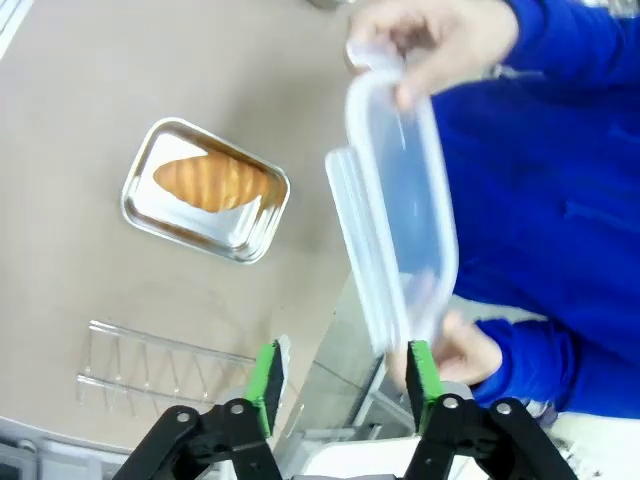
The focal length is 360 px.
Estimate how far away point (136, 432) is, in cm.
45.7
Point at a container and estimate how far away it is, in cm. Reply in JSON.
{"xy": [238, 234], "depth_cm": 48.2}
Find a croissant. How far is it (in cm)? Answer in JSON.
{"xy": [214, 182], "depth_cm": 40.4}
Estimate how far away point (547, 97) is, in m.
0.369
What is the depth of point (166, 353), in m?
0.463
